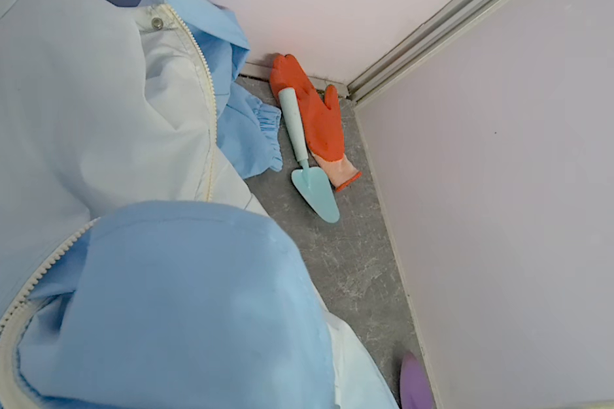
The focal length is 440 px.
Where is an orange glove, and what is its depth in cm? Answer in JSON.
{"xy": [322, 112], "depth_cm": 69.3}
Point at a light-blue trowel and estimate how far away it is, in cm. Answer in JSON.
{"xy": [313, 185], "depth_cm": 64.8}
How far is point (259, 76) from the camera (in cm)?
68.8
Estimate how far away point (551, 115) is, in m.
0.597
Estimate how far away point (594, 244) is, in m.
0.567
